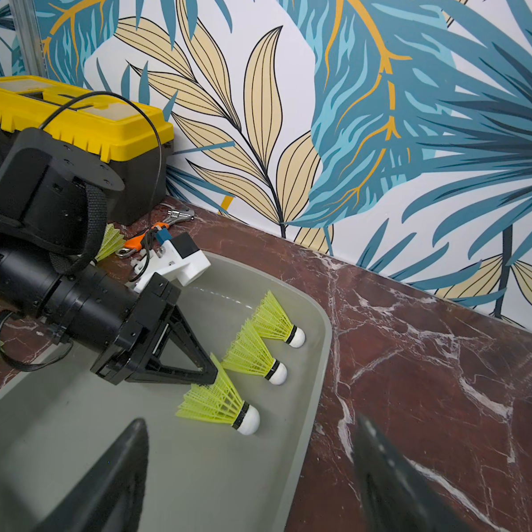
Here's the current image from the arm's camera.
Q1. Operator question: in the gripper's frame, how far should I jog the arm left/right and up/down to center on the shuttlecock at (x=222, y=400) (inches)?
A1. Left: 1.1 in and down: 6.4 in.

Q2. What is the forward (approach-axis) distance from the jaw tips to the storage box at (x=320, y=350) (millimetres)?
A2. 214 mm.

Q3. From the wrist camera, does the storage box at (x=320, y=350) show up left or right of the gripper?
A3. Right.

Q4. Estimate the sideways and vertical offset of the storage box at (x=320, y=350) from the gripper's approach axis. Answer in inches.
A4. Right: 3.2 in and down: 6.2 in.

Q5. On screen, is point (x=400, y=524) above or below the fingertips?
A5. Below.

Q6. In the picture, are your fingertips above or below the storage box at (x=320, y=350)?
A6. Below.

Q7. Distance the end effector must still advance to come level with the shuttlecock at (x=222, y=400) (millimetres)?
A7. 150 mm.

